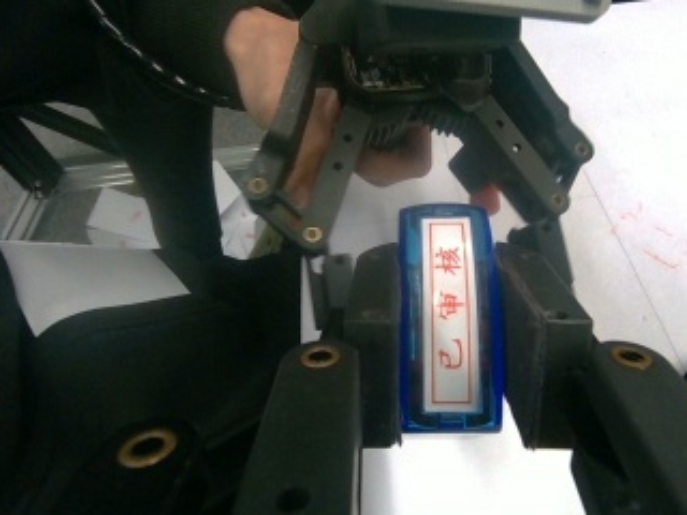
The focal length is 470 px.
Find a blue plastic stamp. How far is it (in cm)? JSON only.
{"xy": [451, 374], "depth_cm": 8.4}
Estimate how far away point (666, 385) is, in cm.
6.4
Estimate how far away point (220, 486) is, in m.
0.06
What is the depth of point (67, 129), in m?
1.33
